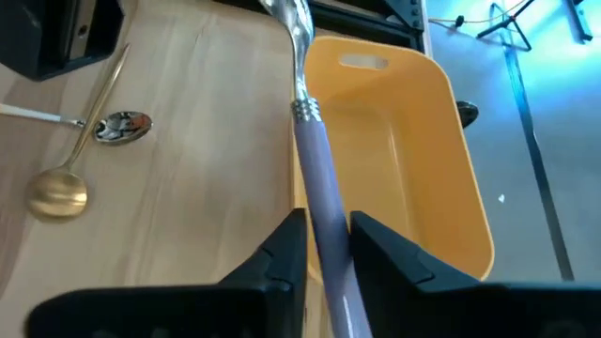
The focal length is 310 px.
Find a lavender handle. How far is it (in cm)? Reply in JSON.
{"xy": [345, 301], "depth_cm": 9.3}
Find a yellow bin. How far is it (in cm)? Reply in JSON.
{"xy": [389, 109], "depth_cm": 31.9}
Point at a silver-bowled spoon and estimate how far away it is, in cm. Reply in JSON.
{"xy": [126, 126], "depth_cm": 25.1}
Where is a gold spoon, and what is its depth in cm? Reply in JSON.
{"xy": [57, 191], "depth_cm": 23.0}
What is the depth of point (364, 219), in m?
0.094
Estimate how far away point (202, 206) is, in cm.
25.5
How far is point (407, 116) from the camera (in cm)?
30.9
